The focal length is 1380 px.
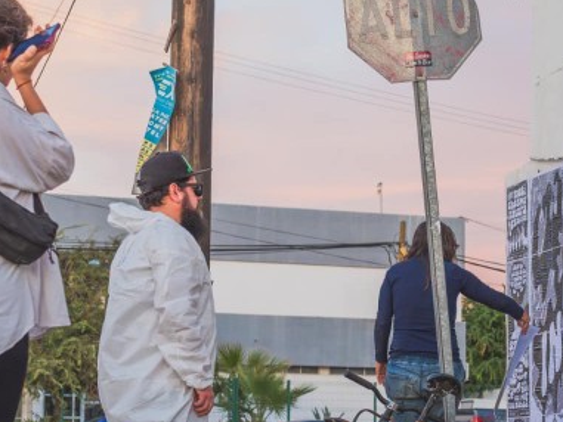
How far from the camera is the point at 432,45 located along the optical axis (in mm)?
6384

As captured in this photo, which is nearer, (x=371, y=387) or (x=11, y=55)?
(x=11, y=55)

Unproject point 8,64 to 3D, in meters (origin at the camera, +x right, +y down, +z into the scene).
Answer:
(-0.86, -0.46, 4.48)

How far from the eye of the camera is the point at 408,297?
7710 millimetres

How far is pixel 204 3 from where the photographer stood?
10919mm

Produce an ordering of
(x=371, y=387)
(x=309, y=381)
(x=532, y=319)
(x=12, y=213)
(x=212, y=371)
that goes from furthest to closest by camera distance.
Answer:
1. (x=309, y=381)
2. (x=532, y=319)
3. (x=371, y=387)
4. (x=212, y=371)
5. (x=12, y=213)

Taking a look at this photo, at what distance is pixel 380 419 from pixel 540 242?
3235 millimetres

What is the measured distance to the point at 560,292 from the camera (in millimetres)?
8939

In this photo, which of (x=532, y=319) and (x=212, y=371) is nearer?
(x=212, y=371)

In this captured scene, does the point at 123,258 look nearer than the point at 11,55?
No

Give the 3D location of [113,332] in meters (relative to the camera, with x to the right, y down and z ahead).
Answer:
(-0.69, 0.50, 5.69)

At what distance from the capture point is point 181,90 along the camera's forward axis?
10.7 metres

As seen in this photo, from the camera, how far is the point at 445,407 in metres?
6.08

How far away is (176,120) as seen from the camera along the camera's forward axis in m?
10.7

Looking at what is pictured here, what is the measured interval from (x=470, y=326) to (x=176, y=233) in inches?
1988

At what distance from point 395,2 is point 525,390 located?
12.4 feet

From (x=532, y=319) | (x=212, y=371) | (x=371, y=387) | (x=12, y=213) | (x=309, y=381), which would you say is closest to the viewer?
(x=12, y=213)

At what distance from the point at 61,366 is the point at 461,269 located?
911 inches

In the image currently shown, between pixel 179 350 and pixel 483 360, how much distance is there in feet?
164

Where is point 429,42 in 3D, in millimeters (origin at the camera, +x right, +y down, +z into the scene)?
(682, -780, 6385)

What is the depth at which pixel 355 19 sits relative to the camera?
6467 mm

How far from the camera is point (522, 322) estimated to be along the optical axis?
7.37 metres

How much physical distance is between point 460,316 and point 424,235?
45.7m
